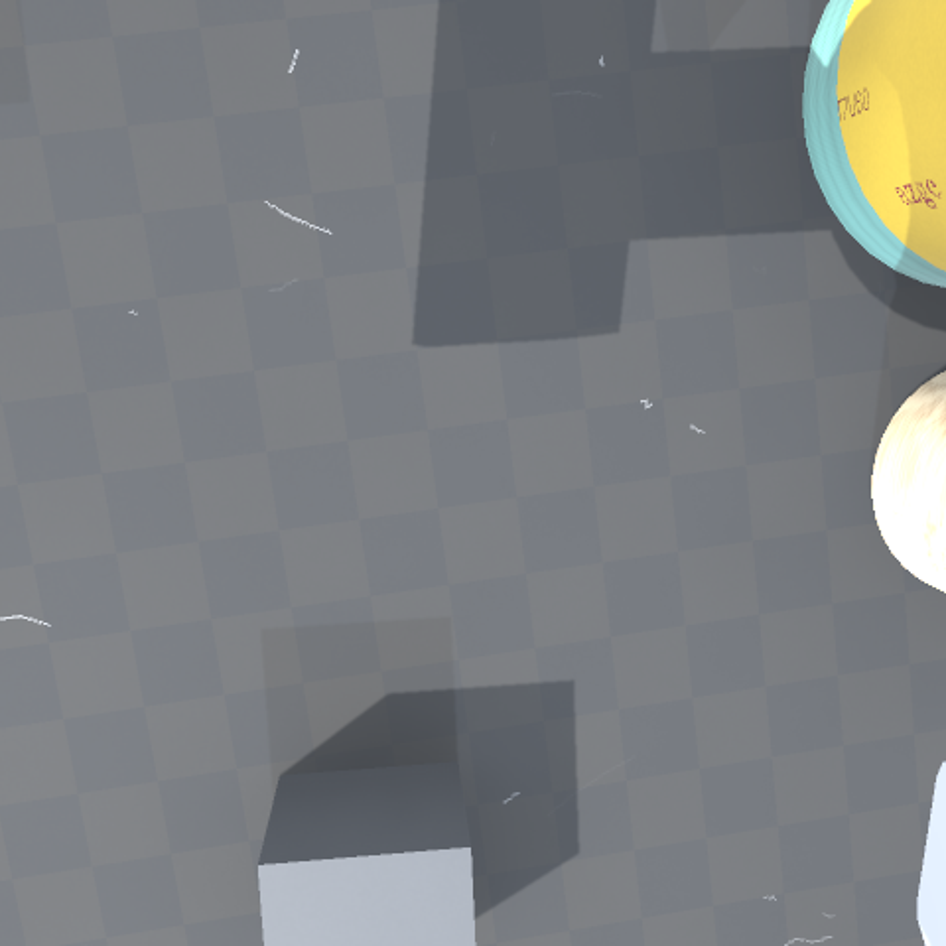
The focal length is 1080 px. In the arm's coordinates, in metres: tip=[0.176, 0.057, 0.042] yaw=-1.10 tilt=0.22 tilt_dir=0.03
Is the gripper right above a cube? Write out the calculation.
Cube: at (369, 860)
Where the gripper would land: (393, 576)
Error right in the picture ≈ -0.004 m
Error up in the picture ≈ -0.037 m
Picture right, in the arm's axes = (cos(yaw), sin(yaw)) = (cos(-1.10), sin(-1.10)) = (0.454, -0.891)
Picture up, in the arm's axes = (-sin(yaw), cos(yaw)) = (0.891, 0.454)
Move = error right × picture right + error up × picture up = -0.004 × (0.454, -0.891) + (-0.037) × (0.891, 0.454) = (-0.035, -0.013) m
Goal = tip + move = (0.176, 0.057) + (-0.035, -0.013) = (0.141, 0.044) m
Length of the move = √((-0.035)² + (-0.013)²) = 0.037 m
Lined up (within 0.02 m)? 0.037 ≥ 0.02, so no
